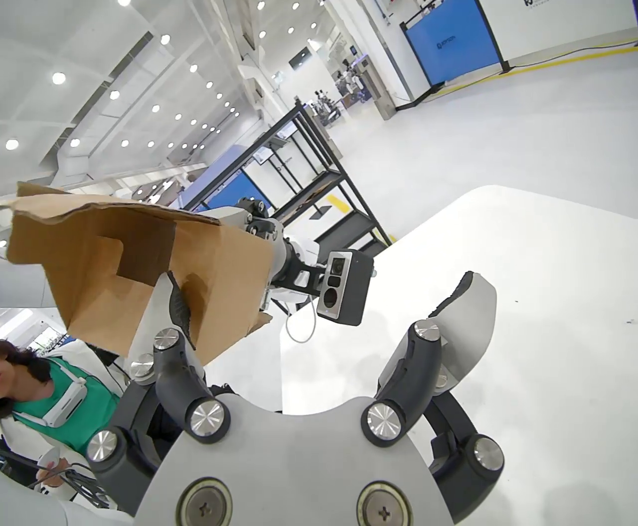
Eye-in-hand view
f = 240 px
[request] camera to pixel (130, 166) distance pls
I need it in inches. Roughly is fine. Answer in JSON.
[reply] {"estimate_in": 198}
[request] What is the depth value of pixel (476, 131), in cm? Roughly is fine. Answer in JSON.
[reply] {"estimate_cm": 199}
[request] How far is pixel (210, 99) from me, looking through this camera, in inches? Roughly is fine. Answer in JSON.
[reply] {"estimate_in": 191}
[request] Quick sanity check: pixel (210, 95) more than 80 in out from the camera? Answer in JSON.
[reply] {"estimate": true}
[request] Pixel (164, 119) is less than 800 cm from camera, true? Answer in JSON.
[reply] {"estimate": true}
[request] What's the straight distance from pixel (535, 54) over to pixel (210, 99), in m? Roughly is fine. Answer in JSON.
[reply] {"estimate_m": 5.31}
